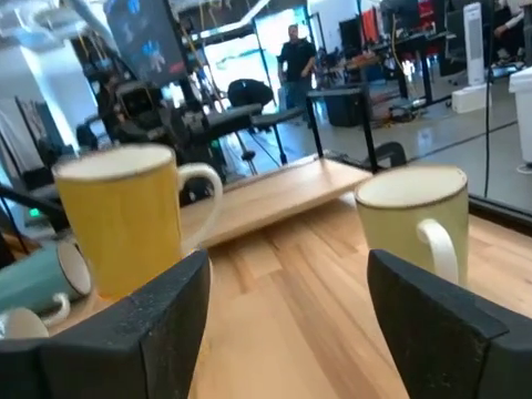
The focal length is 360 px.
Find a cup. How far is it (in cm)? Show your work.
Location: (45, 280)
Opposite edges: (21, 260), (56, 323)
Span in the image = sqrt((56 - 21)^2 + (323 - 260)^2) = 72 px
Physical span ≈ 10.7 cm
Distance = focal length * physical span / span in the image = 360 * 10.7 / 72 = 53.5 cm
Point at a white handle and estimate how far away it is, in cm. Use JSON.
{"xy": [432, 233], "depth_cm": 26.6}
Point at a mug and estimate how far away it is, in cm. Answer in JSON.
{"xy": [412, 200], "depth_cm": 28.9}
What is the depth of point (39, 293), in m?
0.510
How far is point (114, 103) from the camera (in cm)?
56.0
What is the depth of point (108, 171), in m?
0.270
